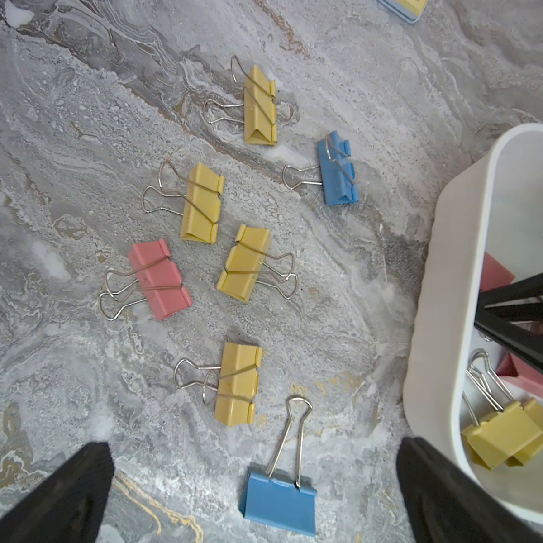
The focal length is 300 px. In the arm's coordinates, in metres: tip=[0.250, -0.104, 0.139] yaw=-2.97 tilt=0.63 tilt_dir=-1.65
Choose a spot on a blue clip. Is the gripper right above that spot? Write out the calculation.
Blue clip: at (332, 148)
Spot straight below the gripper: (224, 383)
Offset right in the picture ≈ 0.081 m
Offset up in the picture ≈ 0.164 m
Picture right, in the arm's axes = (cos(yaw), sin(yaw)) = (cos(-2.97), sin(-2.97)) = (-0.985, -0.171)
Picture up, in the arm's axes = (-sin(yaw), cos(yaw)) = (0.171, -0.985)
Move = offset right · picture right + offset up · picture up = 0.081 · (-0.985, -0.171) + 0.164 · (0.171, -0.985) = (-0.052, -0.175) m
Goal = tip + move = (0.250, -0.104) + (-0.052, -0.175) = (0.198, -0.279) m
Length of the move = √((-0.052)² + (-0.175)²) = 0.183 m
Lined up (within 0.02 m)? 0.183 ≥ 0.02, so no
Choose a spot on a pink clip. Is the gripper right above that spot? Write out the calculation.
Pink clip: at (158, 274)
Spot straight below the gripper: (224, 383)
Offset right in the picture ≈ -0.045 m
Offset up in the picture ≈ 0.069 m
Picture right, in the arm's axes = (cos(yaw), sin(yaw)) = (cos(-2.97), sin(-2.97)) = (-0.985, -0.171)
Picture up, in the arm's axes = (-sin(yaw), cos(yaw)) = (0.171, -0.985)
Move = offset right · picture right + offset up · picture up = -0.045 · (-0.985, -0.171) + 0.069 · (0.171, -0.985) = (0.056, -0.060) m
Goal = tip + move = (0.250, -0.104) + (0.056, -0.060) = (0.306, -0.164) m
Length of the move = √(0.056² + (-0.060)²) = 0.082 m
Lined up (within 0.02 m)? 0.082 ≥ 0.02, so no
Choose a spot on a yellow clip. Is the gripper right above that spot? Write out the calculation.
Yellow clip: at (203, 204)
Spot straight below the gripper: (224, 383)
Offset right in the picture ≈ -0.016 m
Offset up in the picture ≈ 0.117 m
Picture right, in the arm's axes = (cos(yaw), sin(yaw)) = (cos(-2.97), sin(-2.97)) = (-0.985, -0.171)
Picture up, in the arm's axes = (-sin(yaw), cos(yaw)) = (0.171, -0.985)
Move = offset right · picture right + offset up · picture up = -0.016 · (-0.985, -0.171) + 0.117 · (0.171, -0.985) = (0.036, -0.113) m
Goal = tip + move = (0.250, -0.104) + (0.036, -0.113) = (0.286, -0.217) m
Length of the move = √(0.036² + (-0.113)²) = 0.119 m
Lined up (within 0.02 m)? 0.119 ≥ 0.02, so no
